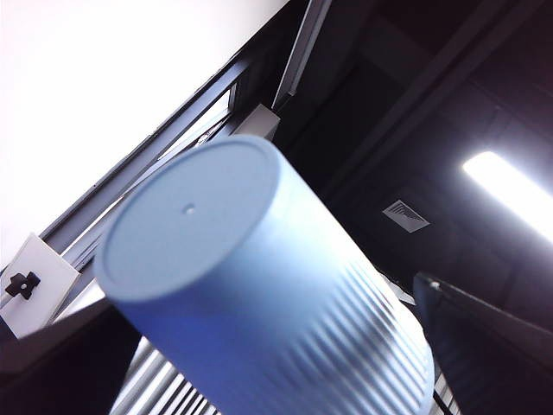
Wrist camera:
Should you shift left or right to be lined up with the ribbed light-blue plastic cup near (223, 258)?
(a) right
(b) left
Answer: b
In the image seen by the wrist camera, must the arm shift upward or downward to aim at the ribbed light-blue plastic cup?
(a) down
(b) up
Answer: b
